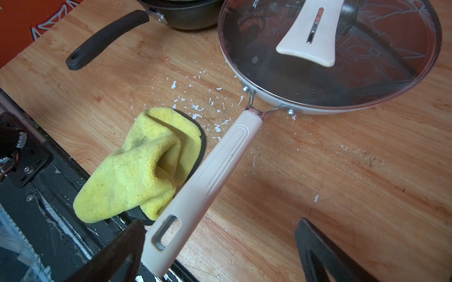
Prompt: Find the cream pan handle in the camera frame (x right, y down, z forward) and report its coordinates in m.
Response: [-0.013, 0.035, 0.155]

